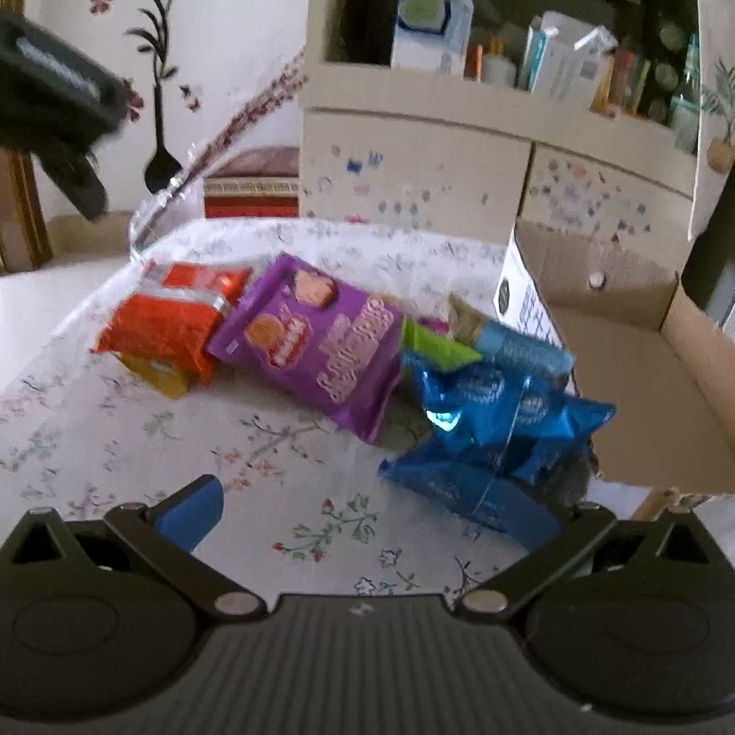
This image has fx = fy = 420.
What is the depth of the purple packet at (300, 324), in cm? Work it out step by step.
Physical size ≈ 10.9 cm
Edges: (245, 294), (398, 378)
Size in the image = √((398 - 245)² + (378 - 294)²) = 175 px
Depth = focal length · physical size / size in the image = 420 · 10.9 / 175 = 26.2 cm
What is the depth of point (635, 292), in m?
0.343
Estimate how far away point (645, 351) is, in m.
0.323
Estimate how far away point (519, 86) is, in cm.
38.6
